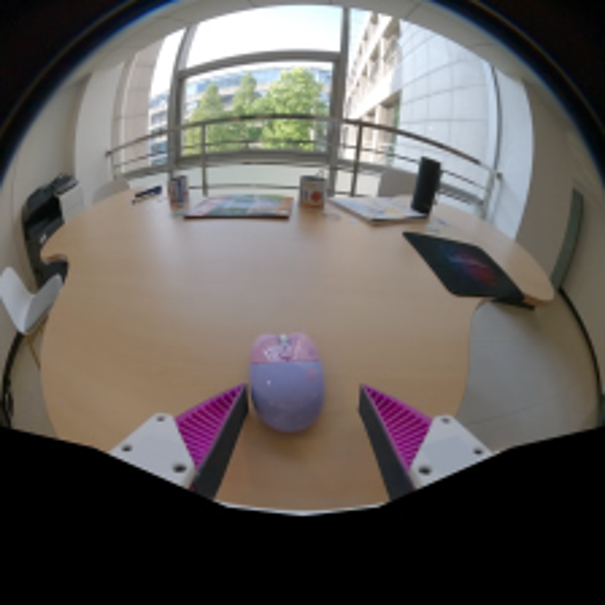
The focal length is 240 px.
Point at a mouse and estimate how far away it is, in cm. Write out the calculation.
Position in the image: (287, 371)
Edge pixels: (252, 382), (322, 382)
Size in pixels = 322 - 252 = 70 px
Real size ≈ 5.4 cm
Distance from the camera = focal length * real size / size in pixels = 240 * 5.4 / 70 = 18.5 cm
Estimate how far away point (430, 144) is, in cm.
135.8
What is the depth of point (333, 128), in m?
1.464
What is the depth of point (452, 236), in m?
0.583
